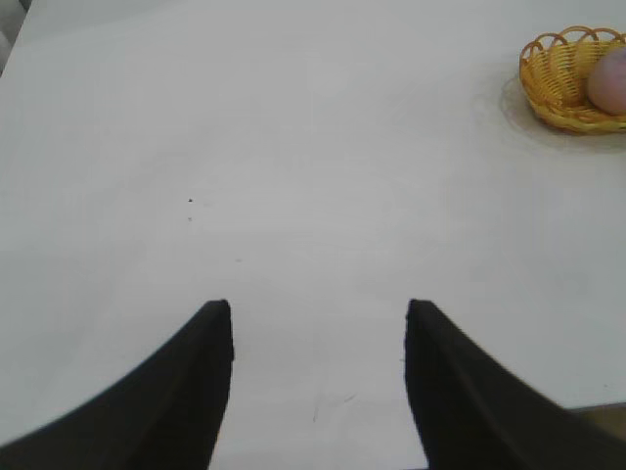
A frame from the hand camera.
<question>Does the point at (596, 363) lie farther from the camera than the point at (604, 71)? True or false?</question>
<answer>False</answer>
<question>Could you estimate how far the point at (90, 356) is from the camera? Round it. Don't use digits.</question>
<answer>Thirty-five centimetres</answer>
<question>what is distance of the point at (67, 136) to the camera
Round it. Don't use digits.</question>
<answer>Forty-eight centimetres</answer>
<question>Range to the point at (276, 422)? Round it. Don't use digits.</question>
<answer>Thirty-two centimetres</answer>
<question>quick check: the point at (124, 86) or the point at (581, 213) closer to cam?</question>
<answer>The point at (581, 213)</answer>
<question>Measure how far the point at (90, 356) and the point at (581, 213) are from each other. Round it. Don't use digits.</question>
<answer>Thirty-nine centimetres</answer>
